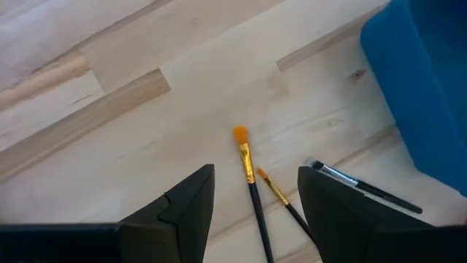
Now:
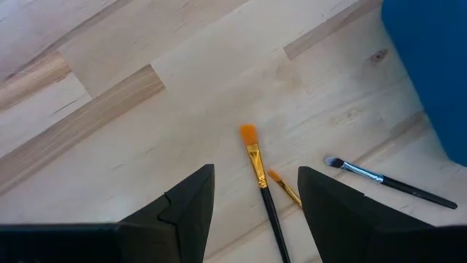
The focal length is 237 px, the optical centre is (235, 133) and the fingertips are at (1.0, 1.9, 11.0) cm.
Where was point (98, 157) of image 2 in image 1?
[104, 147]
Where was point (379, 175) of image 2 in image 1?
[355, 179]
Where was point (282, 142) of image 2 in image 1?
[269, 143]
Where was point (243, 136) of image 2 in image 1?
[236, 136]
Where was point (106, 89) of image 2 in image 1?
[119, 87]
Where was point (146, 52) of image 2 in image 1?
[156, 57]
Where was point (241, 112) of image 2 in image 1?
[234, 115]
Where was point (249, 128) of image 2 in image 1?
[241, 129]
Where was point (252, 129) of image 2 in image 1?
[244, 131]
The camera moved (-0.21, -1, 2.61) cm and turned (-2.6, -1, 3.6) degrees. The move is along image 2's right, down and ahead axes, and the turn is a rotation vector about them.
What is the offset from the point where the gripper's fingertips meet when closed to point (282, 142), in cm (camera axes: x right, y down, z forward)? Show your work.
Same point in image 1: (269, 143)
Lens distortion: small
With the camera's turn undone = (269, 143) rotated by (2.6, 1, -3.6) degrees = (273, 130)
Parallax in y = 130 − 142 = -12 px
Pixels from centre = 130 − 133 = -3 px
Depth = (focal length × move down − pixels from centre × move ahead) / parallax = (237 × (-1) − (-3) × 2.61) / (-12) = (-237 − (-7.83)) / (-12) = -229.17 / (-12) = 19.1 cm
Right of the camera = (x − centre x) × depth / focal length = (282 − 235) × 19.1 / 237 = 3.8 cm
Down from the camera = (y − centre y) × depth / focal length = (142 − 133) × 19.1 / 237 = 0.7 cm
From the fingertips = (right, down, depth) − fingertips = (3.8, 0.7, 19.1) − (1.0, 1.9, 11.0) = (2.8, -1.2, 8.1) cm
Would closing now pinch that exact spot? no
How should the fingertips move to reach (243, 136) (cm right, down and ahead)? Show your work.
Same point in image 1: (236, 136)
Lens distortion: small
With the camera's turn undone = (236, 136) rotated by (2.6, 1, -3.6) degrees = (240, 125)
Parallax in y = 125 − 136 = -11 px
Pixels from centre = 125 − 133 = -8 px
Depth = (focal length × move down − pixels from centre × move ahead) / parallax = (237 × (-1) − (-8) × 2.61) / (-11) = (-237 − (-20.88)) / (-11) = -216.12 / (-11) = 19.6 cm
Right of the camera = (x − centre x) × depth / focal length = (243 − 235) × 19.6 / 237 = 0.7 cm
Down from the camera = (y − centre y) × depth / focal length = (136 − 133) × 19.6 / 237 = 0.2 cm
From the fingertips = (right, down, depth) − fingertips = (0.7, 0.2, 19.6) − (1.0, 1.9, 11.0) = (-0.3, -1.7, 8.6) cm
Would closing now pinch that exact spot? no
